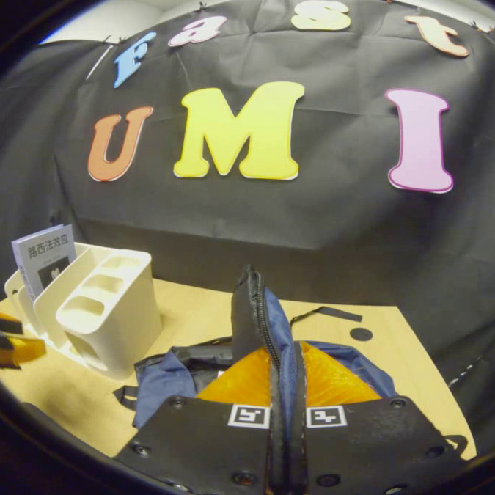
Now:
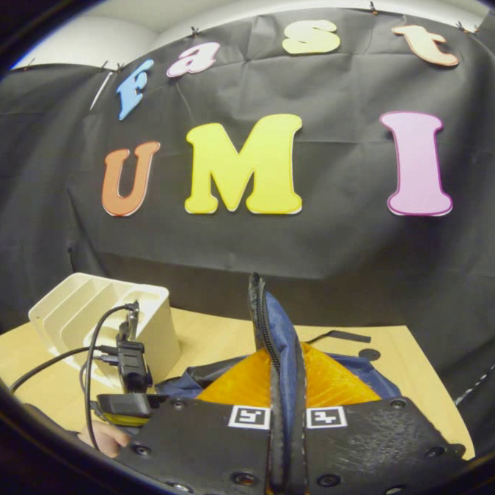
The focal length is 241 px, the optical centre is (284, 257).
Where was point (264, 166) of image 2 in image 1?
[261, 131]
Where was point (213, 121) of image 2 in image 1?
[211, 86]
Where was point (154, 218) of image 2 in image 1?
[140, 182]
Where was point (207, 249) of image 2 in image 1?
[194, 216]
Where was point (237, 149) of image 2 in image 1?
[234, 113]
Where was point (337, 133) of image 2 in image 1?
[340, 104]
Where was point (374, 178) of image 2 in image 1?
[375, 150]
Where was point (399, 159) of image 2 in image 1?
[402, 134]
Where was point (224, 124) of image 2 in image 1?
[222, 89]
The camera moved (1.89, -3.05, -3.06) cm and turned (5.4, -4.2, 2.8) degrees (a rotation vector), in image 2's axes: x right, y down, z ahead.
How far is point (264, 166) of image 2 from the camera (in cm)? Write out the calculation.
Same point in image 1: (261, 131)
Lens distortion: too large to triangulate
Estimated depth ≈ 57.9 cm
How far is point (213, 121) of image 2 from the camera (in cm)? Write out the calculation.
Same point in image 1: (211, 86)
Lens distortion: too large to triangulate
Estimated depth ≈ 59.2 cm
